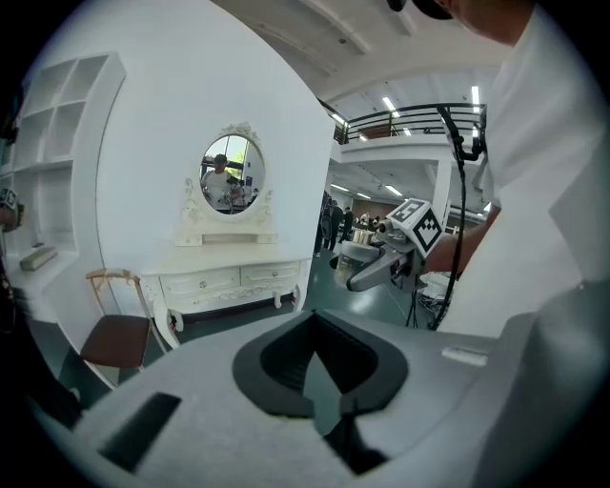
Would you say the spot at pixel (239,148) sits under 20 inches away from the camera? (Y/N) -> N
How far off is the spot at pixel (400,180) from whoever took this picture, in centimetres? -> 356.8 centimetres, roughly.
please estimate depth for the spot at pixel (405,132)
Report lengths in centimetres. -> Approximately 227.8 centimetres.
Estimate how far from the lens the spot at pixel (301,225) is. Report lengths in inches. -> 60.8 inches or so.
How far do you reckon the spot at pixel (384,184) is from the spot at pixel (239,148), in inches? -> It's about 178.5 inches.
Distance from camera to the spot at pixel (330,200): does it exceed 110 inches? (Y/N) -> Y
